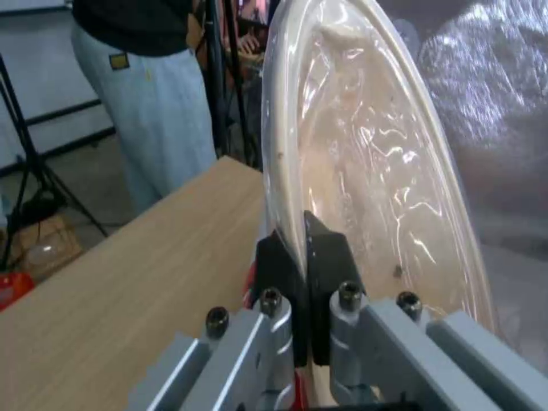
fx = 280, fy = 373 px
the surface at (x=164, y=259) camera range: 42.5 centimetres
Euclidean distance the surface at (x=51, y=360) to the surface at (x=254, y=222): 30.6 centimetres
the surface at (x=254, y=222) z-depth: 50.0 centimetres
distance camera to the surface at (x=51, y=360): 31.8 centimetres
